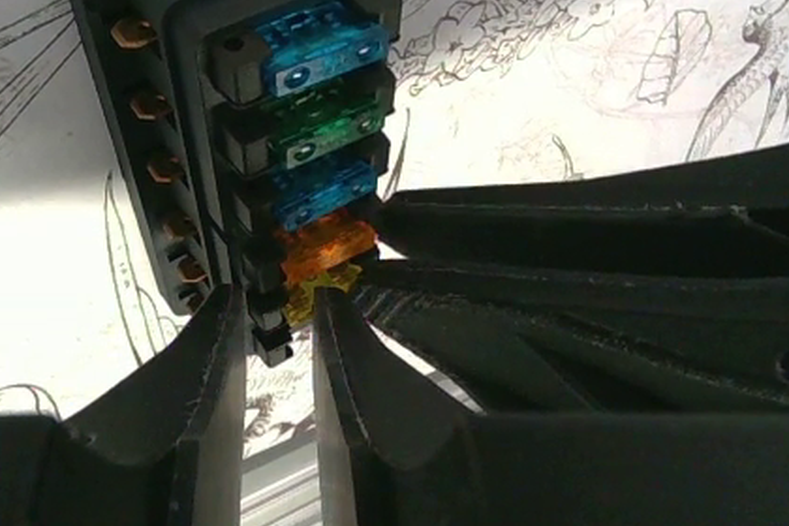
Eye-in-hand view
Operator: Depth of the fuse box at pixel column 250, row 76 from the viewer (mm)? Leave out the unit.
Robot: 102
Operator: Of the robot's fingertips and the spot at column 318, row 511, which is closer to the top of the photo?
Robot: the robot's fingertips
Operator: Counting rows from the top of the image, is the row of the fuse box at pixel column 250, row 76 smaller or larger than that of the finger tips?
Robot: smaller
